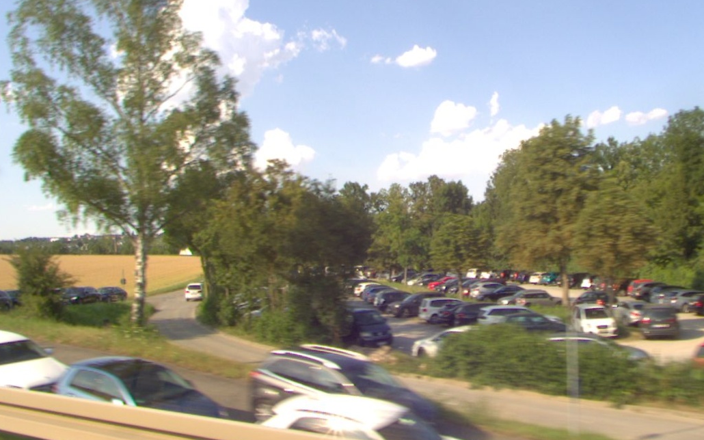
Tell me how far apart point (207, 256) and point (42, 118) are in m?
25.5

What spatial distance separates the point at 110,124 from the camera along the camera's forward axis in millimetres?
25115

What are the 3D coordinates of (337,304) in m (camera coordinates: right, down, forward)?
(-0.61, 3.86, 31.65)

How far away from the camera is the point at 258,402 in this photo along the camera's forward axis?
15.0 meters

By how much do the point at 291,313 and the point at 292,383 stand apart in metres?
18.4

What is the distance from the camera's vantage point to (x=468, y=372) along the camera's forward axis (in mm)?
23321

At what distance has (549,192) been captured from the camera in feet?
138

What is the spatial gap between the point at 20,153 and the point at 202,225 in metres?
24.6

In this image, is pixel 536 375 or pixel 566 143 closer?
pixel 536 375

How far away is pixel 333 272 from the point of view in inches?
1231

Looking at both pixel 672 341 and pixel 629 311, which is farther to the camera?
pixel 629 311

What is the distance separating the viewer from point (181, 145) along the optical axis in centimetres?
2740

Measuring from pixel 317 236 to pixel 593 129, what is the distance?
865 inches

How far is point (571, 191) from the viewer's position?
40.9 meters

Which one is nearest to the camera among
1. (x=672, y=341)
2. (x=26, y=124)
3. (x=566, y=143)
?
(x=26, y=124)

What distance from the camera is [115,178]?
2495 centimetres

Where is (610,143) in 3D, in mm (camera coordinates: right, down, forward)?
(28377, -8030, 72410)

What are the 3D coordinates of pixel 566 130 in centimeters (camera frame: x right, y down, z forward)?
(1393, -552, 4286)

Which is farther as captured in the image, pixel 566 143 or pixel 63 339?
pixel 566 143

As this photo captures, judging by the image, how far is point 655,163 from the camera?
221 feet

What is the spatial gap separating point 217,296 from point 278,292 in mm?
7756

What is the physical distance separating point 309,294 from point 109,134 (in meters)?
11.5

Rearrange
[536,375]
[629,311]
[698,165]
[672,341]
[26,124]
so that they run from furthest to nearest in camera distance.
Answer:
[698,165] > [629,311] > [672,341] > [26,124] > [536,375]
